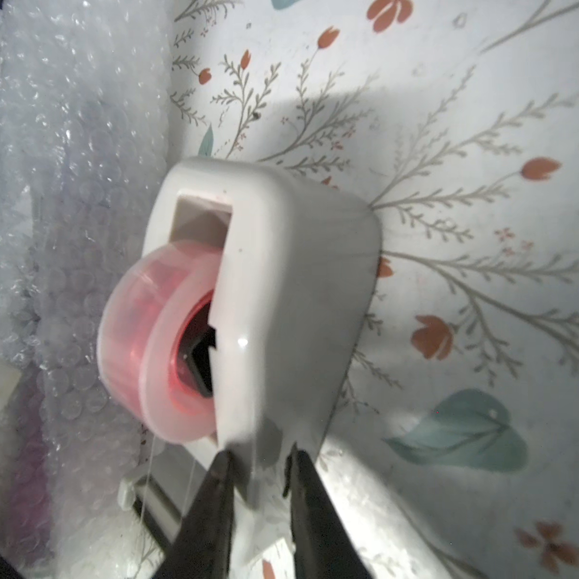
Pointing the fingers straight at the bubble wrap located at x=73, y=123 calls for a shift of 8 cm left and 8 cm up.
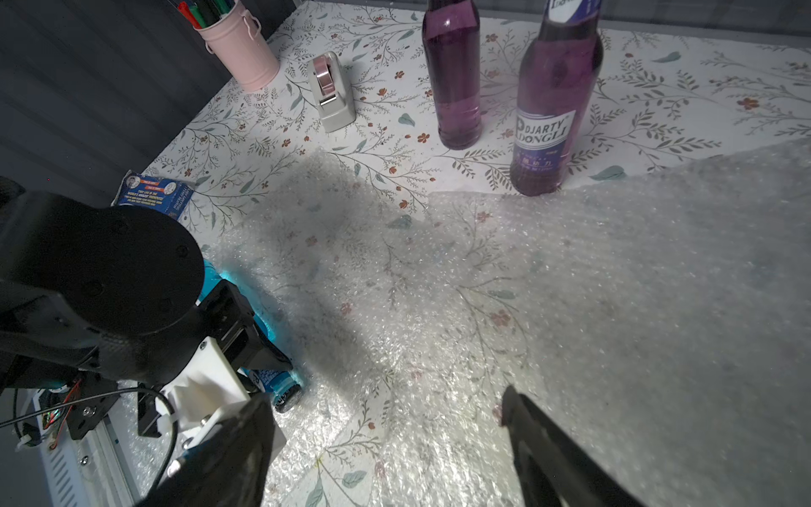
Pointing the fingers straight at the bottle located at x=561, y=62 calls for a shift of 11 cm right and 11 cm up.
